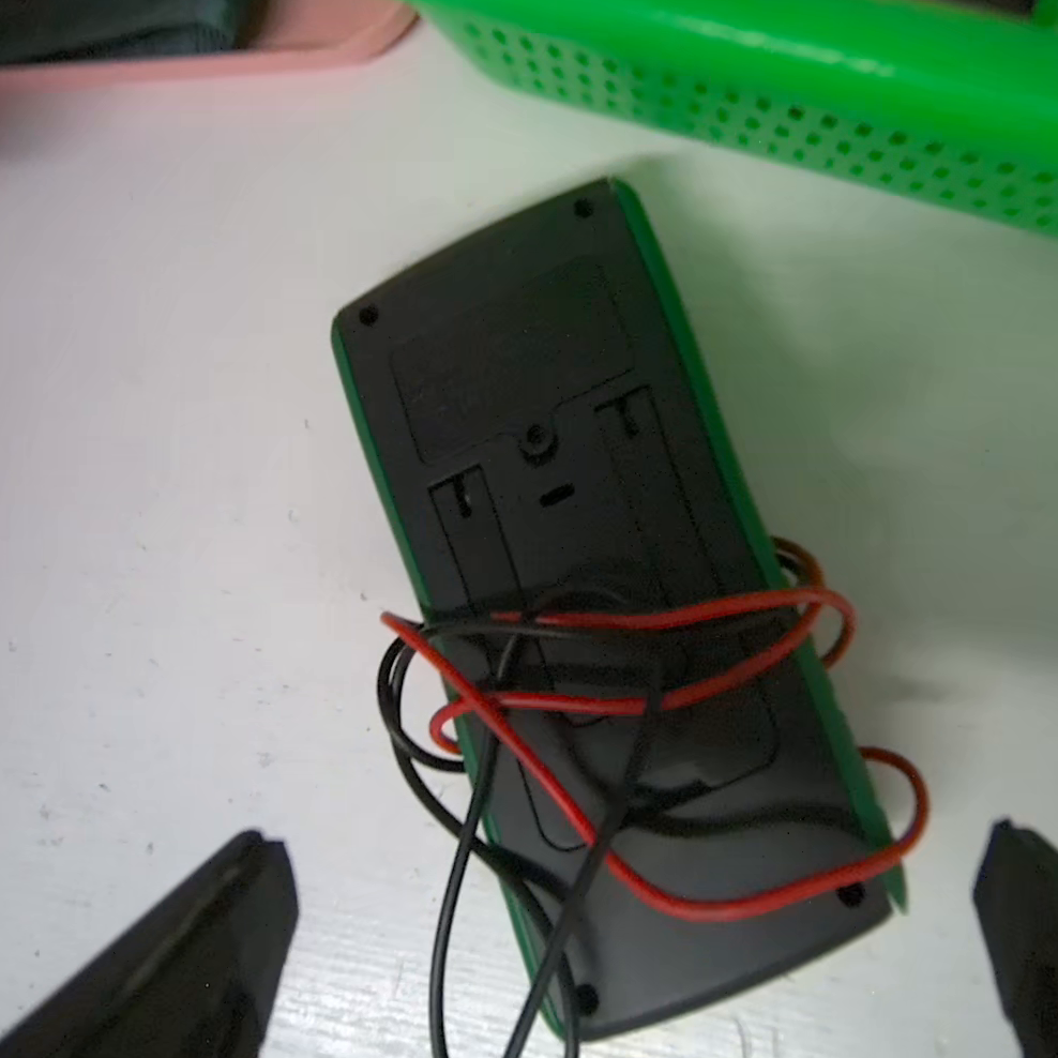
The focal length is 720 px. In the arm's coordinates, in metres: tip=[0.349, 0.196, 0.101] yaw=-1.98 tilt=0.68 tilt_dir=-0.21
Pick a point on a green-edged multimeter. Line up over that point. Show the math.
Green-edged multimeter: pixel (574, 485)
Where the gripper would land: (676, 773)
Gap right in the picture: about -0.024 m
Gap up in the picture: about 0.058 m
Picture right, in the arm's axes = (cos(yaw), sin(yaw)) = (cos(-1.98), sin(-1.98)) = (-0.398, -0.917)
Picture up, in the arm's axes = (-sin(yaw), cos(yaw)) = (0.917, -0.398)
Move = gap right * picture right + gap up * picture up = -0.024 * (-0.398, -0.917) + 0.058 * (0.917, -0.398) = (0.063, -0.001) m
New position = tip + move = (0.349, 0.196) + (0.063, -0.001) = (0.412, 0.195) m
Length of the move = sqrt(0.063^2 + (-0.001)^2) = 0.063 m
Already lined up (within 0.02 m)? 0.063 >= 0.02, so no
